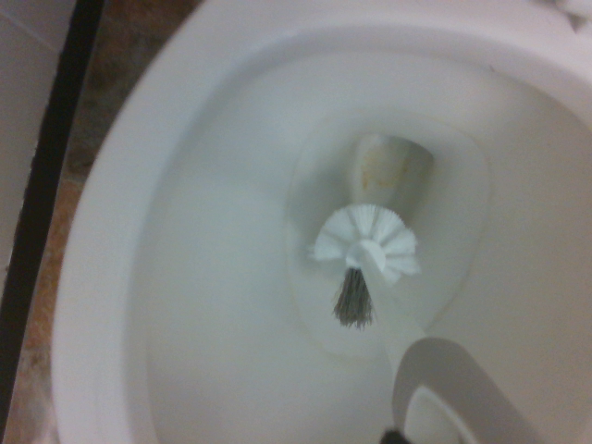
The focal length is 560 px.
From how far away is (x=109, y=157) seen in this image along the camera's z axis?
0.269m

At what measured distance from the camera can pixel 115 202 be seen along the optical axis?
10.68 inches

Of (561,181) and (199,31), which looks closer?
(199,31)

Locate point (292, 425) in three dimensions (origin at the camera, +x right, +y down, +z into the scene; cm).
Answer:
(-0.3, 15.4, 41.3)

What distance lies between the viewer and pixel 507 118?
35.9cm

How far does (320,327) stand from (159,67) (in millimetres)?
264

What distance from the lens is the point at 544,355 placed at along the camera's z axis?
37.5 centimetres

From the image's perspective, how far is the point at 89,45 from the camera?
1.722 ft

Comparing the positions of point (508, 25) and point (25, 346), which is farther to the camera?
point (25, 346)

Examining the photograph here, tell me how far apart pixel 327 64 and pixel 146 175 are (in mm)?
120

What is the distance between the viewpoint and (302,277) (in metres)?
0.456

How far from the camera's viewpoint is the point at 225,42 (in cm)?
27.0

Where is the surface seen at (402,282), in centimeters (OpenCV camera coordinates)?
(9.0, 5.6, 47.6)

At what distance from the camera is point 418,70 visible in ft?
1.081

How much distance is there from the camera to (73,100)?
521 millimetres

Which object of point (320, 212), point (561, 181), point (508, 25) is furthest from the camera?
point (320, 212)

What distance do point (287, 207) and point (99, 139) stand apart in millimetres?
223

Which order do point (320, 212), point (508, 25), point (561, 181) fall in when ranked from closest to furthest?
point (508, 25) → point (561, 181) → point (320, 212)

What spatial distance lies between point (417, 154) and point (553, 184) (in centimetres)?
13.4

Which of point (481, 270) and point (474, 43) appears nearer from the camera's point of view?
point (474, 43)

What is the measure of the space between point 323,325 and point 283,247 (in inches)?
2.87

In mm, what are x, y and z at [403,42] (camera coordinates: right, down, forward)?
(54, -88, 286)

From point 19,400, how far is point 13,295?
0.105m
